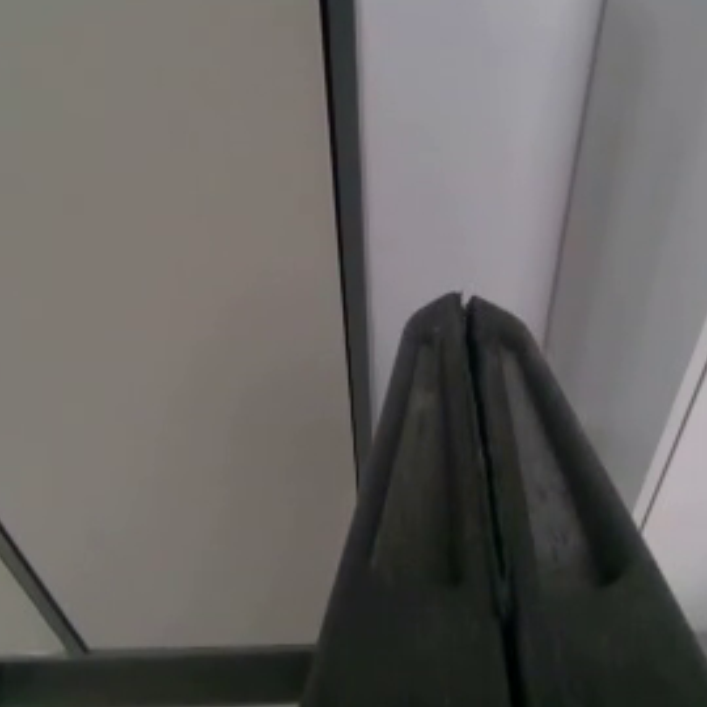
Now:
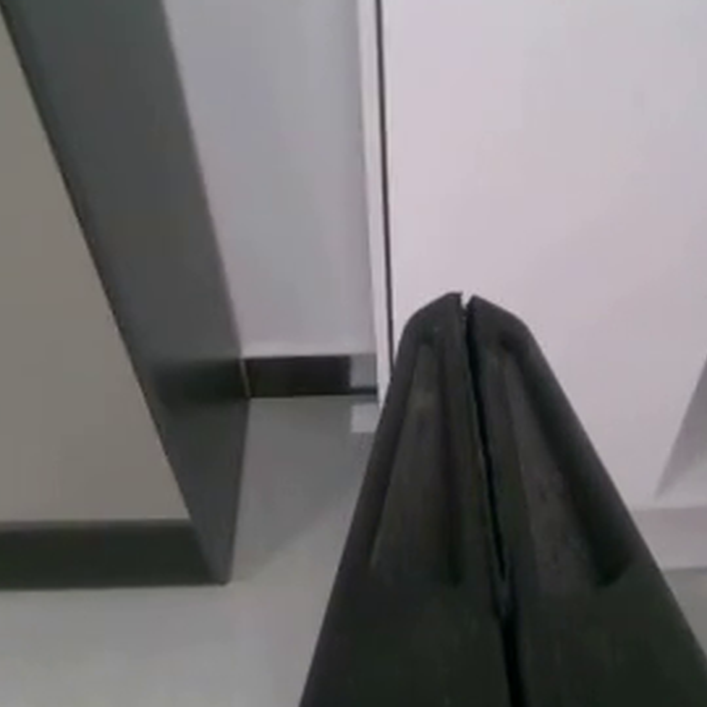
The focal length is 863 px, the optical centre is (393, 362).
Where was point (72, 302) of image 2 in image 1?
[318, 447]
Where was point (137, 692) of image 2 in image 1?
out of view
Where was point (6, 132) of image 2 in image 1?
[307, 277]
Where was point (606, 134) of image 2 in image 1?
out of view
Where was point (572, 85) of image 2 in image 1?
out of view
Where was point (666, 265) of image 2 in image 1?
out of view
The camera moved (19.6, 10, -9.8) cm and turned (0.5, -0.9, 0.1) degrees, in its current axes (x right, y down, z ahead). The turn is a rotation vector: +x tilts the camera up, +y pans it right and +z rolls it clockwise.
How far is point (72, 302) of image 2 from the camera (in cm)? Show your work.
In image 1: (318, 447)
Lens distortion: small
Without the rotation = (318, 447) rotated by (-0.5, 0.9, -0.1) degrees = (332, 455)
Shift in x = 332 - 72 = 260 px
Pixels from centre = 332 - 393 = -61 px
Depth = (focal length * move right - pixels from centre * move ahead) / shift = (863 * 19.6 - (-61) * (-9.8)) / 260 = (16914.8 - 597.8) / 260 = 16317 / 260 = 62.8 cm
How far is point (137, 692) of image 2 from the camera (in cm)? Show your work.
In image 1: out of view, so can't triangulate
Depth: about 91.9 cm
